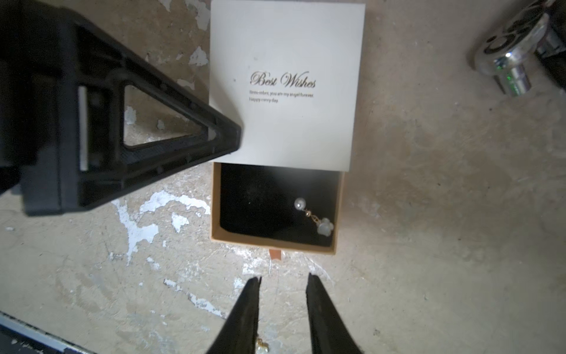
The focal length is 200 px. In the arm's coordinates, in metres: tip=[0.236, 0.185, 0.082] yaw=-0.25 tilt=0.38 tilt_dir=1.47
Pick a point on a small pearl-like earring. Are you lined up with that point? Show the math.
Small pearl-like earring: at (325, 223)
Going straight down, the gripper lands at: (286, 247)
Offset right in the picture ≈ 0.027 m
Offset up in the picture ≈ 0.015 m
Picture right, in the arm's axes = (cos(yaw), sin(yaw)) = (cos(-0.25), sin(-0.25)) = (0.969, -0.247)
Picture up, in the arm's axes = (-sin(yaw), cos(yaw)) = (0.247, 0.969)
Move = offset right × picture right + offset up × picture up = 0.027 × (0.969, -0.247) + 0.015 × (0.247, 0.969) = (0.030, 0.008) m
Target = tip + move = (0.236, 0.185) + (0.030, 0.008) = (0.266, 0.193) m
Length of the move = √(0.030² + 0.008²) = 0.031 m
Lined up (within 0.02 m)? 0.031 ≥ 0.02, so no
